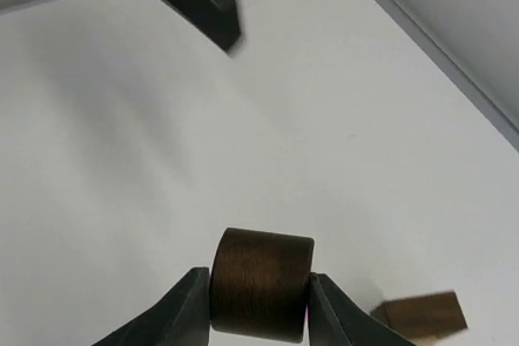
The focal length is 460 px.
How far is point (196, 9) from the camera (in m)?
0.261
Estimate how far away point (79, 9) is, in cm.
56.4
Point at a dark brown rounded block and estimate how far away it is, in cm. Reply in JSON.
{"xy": [262, 268], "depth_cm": 13.8}
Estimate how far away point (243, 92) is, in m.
0.539
